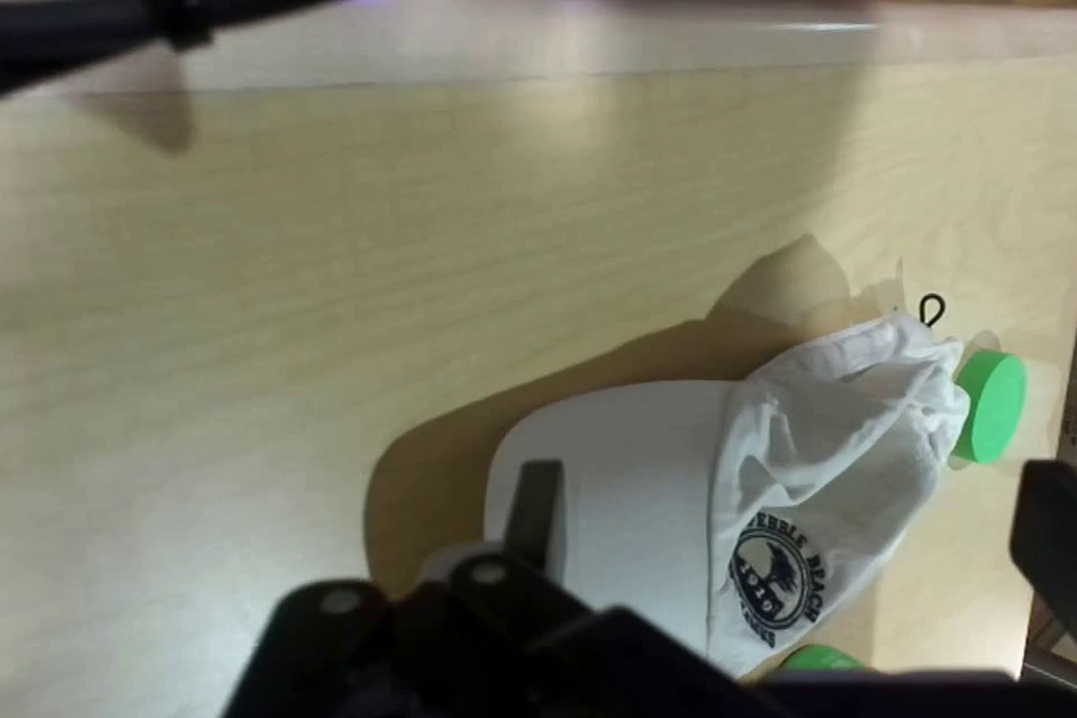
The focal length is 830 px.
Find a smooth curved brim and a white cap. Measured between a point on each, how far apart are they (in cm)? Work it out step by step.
Smooth curved brim: at (630, 436), depth ≈ 27.4 cm
White cap: at (747, 485), depth ≈ 28.6 cm
Offset across the image ≈ 4.4 cm
Depth offset = 28.6 − 27.4 = 1.2 cm
Total distance = √(offset across the image² + depth offset²) = √(4.4² + 1.2²) = 4.6 cm
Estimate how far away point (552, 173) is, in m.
0.255
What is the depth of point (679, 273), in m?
0.306
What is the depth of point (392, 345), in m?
0.232
